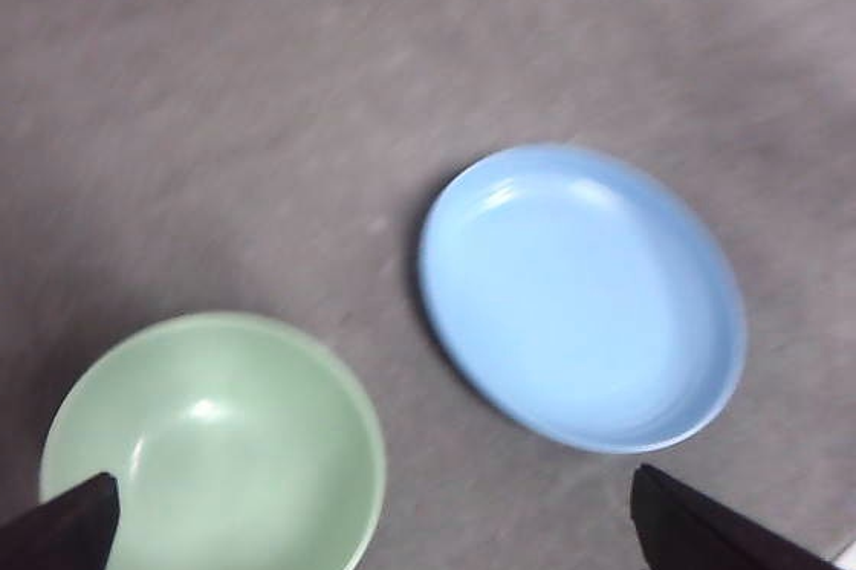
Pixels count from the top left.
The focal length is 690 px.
Operator: The location of the green bowl at [236, 434]: how do I move the blue plate at [583, 297] there, using the camera's left/right, up/down and forward/back? (Unit: mm) Positive means right and down and forward. Format: JSON
Robot: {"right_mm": -199, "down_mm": 73, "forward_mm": -77}
Operator: Can you confirm whether the blue plate at [583, 297] is narrower than 100 millimeters? Format: JSON
Robot: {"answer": false}
